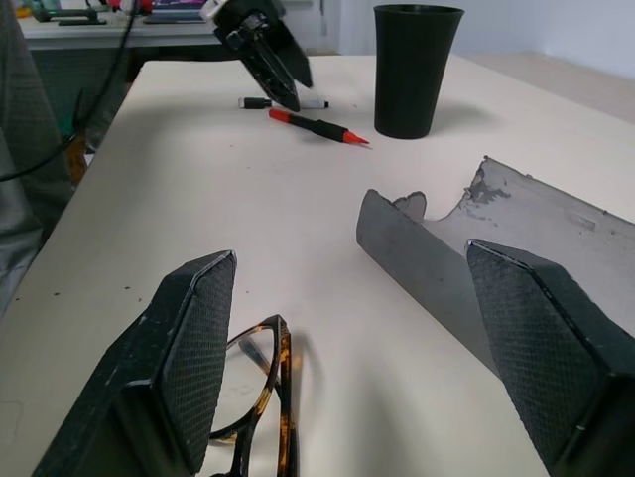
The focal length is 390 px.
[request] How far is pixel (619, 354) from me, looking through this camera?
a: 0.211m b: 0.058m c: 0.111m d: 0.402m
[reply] b: 0.058m
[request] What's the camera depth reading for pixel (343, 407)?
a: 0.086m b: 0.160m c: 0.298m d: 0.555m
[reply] b: 0.160m
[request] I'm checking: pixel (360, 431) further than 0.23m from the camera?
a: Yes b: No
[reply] b: No
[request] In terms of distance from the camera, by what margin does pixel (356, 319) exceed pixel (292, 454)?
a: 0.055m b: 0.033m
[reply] a: 0.055m
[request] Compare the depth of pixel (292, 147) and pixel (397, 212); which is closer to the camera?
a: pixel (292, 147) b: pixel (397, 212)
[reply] b: pixel (397, 212)
